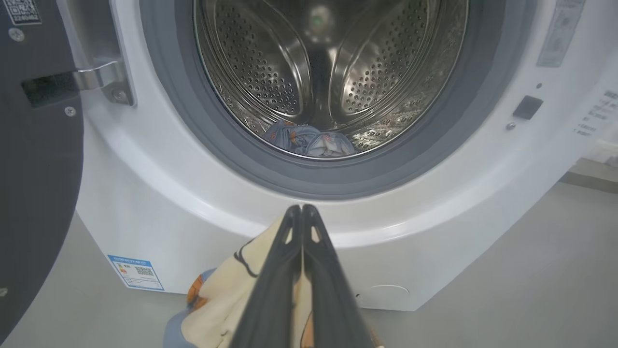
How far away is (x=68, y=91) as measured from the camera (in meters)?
0.165

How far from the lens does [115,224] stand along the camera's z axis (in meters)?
0.292

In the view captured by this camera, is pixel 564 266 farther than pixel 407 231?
Yes

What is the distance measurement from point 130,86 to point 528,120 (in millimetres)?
371

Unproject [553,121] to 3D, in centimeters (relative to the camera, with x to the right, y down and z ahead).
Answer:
(23.6, -4.8, 22.0)

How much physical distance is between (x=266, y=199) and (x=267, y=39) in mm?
312

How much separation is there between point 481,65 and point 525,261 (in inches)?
29.42

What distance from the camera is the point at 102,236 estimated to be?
1.010ft

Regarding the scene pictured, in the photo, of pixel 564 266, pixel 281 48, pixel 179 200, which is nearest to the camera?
pixel 179 200

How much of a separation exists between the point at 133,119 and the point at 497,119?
349mm

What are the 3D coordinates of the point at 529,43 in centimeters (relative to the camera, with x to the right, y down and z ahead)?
(18.3, -10.6, 18.7)

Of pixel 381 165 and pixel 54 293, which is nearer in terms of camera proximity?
pixel 381 165

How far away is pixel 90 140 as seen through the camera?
0.718ft

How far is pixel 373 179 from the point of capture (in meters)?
0.275

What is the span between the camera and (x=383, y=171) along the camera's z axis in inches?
10.81

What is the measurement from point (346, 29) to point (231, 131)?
0.316 meters

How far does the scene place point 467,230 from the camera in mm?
309

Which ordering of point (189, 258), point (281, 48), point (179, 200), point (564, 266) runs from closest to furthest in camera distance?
point (179, 200) → point (189, 258) → point (281, 48) → point (564, 266)

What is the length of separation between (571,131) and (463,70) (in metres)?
0.122

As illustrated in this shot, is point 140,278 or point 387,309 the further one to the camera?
point 387,309

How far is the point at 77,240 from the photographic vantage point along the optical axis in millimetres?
459

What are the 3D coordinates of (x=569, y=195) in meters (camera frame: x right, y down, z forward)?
(1.187, 0.109, 1.030)

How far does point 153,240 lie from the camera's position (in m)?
0.313
